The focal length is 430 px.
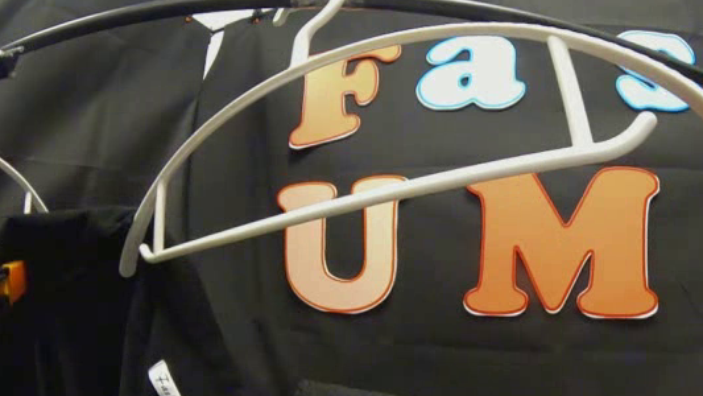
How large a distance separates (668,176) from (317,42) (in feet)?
3.117

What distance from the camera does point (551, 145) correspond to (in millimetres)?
777

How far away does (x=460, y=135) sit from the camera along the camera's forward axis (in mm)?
875

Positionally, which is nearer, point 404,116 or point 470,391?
point 470,391

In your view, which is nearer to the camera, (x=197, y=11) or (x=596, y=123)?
(x=197, y=11)

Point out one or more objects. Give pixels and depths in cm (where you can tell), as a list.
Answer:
- white hanger [430,112]
- black rail [166,13]: 27.4 cm

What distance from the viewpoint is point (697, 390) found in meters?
0.482

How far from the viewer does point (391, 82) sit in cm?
100.6

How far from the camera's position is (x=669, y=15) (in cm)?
74.0

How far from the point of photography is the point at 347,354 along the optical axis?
80.4 cm

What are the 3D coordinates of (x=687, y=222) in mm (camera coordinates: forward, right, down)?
(595, 605, 21)

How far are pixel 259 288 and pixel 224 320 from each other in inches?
4.86

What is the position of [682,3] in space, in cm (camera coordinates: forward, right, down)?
(73.2, 76.1, -64.1)

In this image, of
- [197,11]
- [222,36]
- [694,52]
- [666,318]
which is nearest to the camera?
[197,11]

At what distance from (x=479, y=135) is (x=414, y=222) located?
9.96 inches

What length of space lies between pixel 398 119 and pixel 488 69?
0.808ft

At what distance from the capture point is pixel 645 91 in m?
0.724

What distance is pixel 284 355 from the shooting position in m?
0.879
